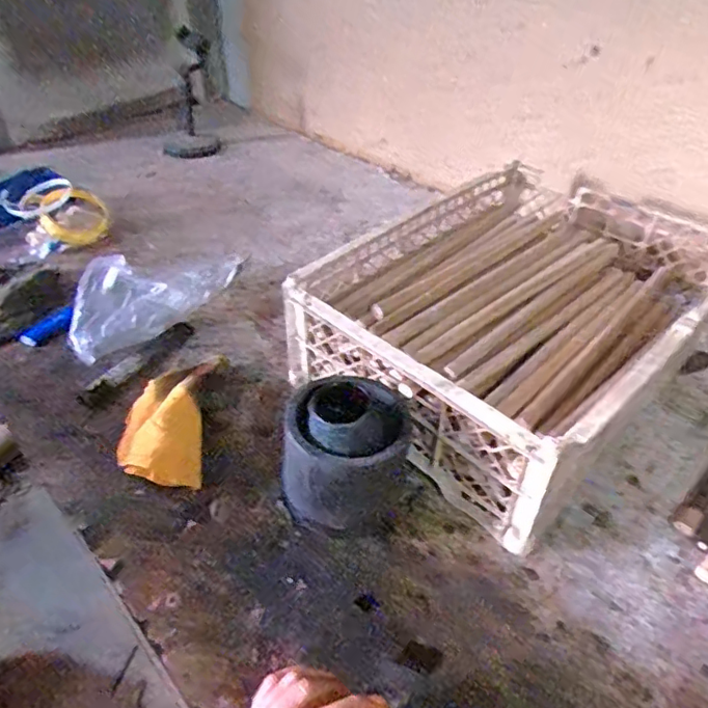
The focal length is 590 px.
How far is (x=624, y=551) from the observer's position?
1.630 ft

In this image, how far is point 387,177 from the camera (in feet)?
3.459

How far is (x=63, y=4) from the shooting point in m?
0.794

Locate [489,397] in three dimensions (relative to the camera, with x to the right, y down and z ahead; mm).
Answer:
(117, 37, 508)

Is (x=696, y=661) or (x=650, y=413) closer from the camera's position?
(x=696, y=661)

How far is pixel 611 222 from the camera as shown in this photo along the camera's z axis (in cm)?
72.7

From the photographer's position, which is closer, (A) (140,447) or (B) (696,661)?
(B) (696,661)

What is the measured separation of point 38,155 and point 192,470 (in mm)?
689

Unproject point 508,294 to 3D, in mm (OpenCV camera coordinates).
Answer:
(160, -62, 612)

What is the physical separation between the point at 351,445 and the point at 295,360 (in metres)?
0.190

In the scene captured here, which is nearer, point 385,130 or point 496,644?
point 496,644

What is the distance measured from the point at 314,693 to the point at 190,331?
0.454 m

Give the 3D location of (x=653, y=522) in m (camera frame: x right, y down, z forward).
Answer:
(0.263, 0.148, 0.517)

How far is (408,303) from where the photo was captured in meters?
0.587

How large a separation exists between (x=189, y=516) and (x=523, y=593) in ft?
0.943

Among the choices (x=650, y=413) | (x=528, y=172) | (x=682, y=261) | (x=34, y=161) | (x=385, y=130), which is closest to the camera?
(x=650, y=413)

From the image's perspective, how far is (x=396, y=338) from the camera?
0.549 m

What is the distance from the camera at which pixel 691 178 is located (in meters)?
0.702

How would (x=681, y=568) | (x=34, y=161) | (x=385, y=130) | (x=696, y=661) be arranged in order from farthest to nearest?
(x=385, y=130) → (x=34, y=161) → (x=681, y=568) → (x=696, y=661)

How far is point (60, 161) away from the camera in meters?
0.916

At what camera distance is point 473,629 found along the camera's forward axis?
0.441 meters

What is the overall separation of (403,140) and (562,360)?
64.1 centimetres

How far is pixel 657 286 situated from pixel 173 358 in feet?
1.796
